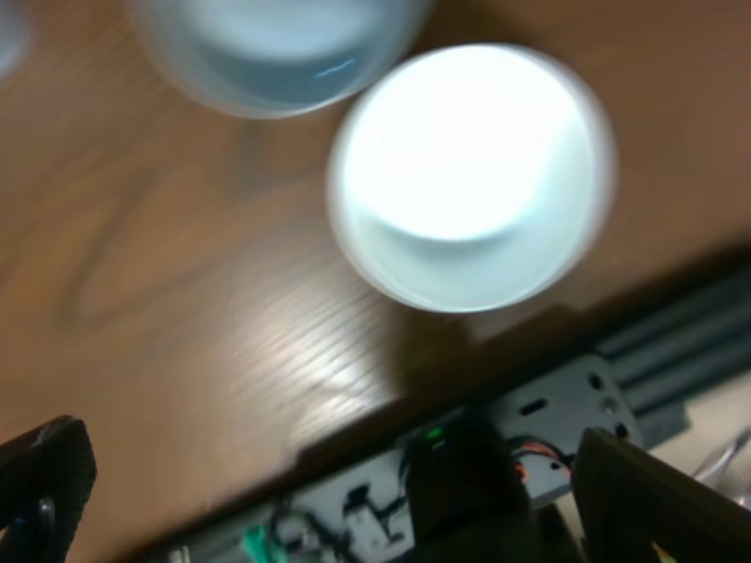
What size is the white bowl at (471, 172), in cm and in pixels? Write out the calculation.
Real size ≈ 15.0 cm
Edge pixels: (329, 178), (612, 178)
Size in pixels = 612 − 329 = 283 px
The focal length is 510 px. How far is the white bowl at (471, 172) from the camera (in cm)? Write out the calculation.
Depth = focal length × real size ÷ size in pixels = 510 × 15.0 ÷ 283 = 27.0 cm
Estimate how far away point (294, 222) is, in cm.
28.2
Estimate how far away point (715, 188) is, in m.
0.266
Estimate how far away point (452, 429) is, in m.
0.280
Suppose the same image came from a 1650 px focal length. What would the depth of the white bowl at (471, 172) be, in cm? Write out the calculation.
Depth = focal length × real size ÷ size in pixels = 1650 × 15.0 ÷ 283 = 87.5 cm
